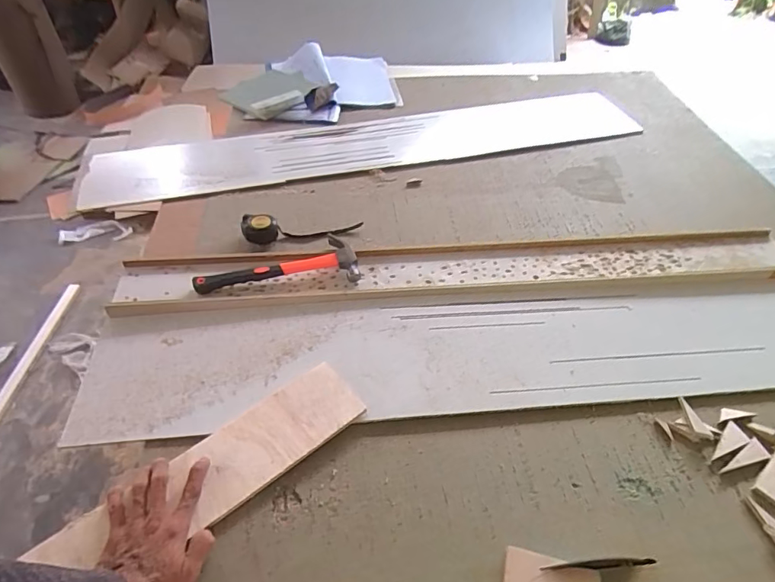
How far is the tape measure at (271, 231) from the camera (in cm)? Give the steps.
Edge pixels: (240, 225), (362, 225)
Actual size across the view ≈ 22.7 cm
Apparent size = 362 - 240 = 122 px
Focal length ≈ 480 px
Depth = focal length · actual size / apparent size = 480 · 22.7 / 122 = 89.3 cm
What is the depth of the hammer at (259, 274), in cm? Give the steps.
Edge pixels: (192, 279), (358, 265)
Actual size across the view ≈ 28.5 cm
Apparent size = √((358 - 192)² + (279 - 265)²) = 167 px
Depth = focal length · actual size / apparent size = 480 · 28.5 / 167 = 81.9 cm
